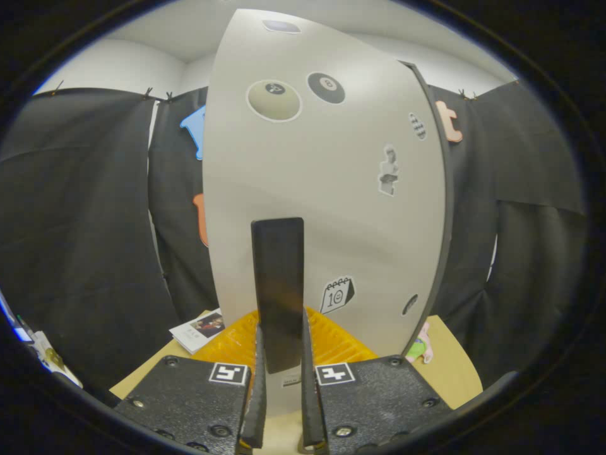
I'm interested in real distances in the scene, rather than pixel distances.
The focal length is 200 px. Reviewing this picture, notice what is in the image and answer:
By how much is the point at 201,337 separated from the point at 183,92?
137.4 centimetres

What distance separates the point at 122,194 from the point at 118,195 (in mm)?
25

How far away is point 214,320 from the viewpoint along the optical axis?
0.63 meters

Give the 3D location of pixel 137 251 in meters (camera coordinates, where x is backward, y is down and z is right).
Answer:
(-0.710, 0.130, -0.764)

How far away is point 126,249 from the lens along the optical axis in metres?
0.66

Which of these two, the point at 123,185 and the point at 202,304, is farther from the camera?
the point at 202,304

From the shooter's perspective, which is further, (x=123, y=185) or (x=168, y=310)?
(x=168, y=310)

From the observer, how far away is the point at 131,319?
2.023ft

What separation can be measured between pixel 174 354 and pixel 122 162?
98.4 centimetres

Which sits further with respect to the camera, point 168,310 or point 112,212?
point 168,310

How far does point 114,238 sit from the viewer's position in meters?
0.60

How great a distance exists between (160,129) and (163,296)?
1031mm

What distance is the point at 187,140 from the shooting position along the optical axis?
78.6 cm

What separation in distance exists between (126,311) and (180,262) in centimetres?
43.7

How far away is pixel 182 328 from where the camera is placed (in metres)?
0.54

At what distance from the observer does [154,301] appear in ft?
2.50

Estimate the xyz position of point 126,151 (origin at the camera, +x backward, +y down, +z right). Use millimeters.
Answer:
(-616, -429, -823)

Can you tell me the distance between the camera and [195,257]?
845 mm

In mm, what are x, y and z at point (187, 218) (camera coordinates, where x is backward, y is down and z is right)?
(-827, -47, -529)

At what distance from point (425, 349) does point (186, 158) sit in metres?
1.35

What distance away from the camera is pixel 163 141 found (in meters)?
0.77
